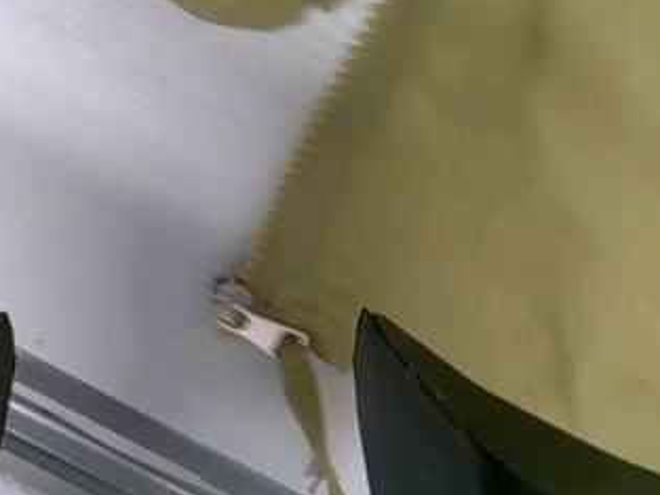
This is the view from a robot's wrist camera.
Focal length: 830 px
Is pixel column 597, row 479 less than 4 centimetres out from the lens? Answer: No
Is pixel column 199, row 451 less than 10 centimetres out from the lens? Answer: No
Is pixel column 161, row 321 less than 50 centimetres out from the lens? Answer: Yes
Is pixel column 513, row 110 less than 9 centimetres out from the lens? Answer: No
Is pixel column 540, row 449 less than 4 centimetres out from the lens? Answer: No
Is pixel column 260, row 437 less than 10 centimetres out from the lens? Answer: No
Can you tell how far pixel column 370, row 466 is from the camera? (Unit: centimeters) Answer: About 14.6 centimetres
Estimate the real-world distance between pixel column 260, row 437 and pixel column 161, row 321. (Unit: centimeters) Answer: About 4.6 centimetres
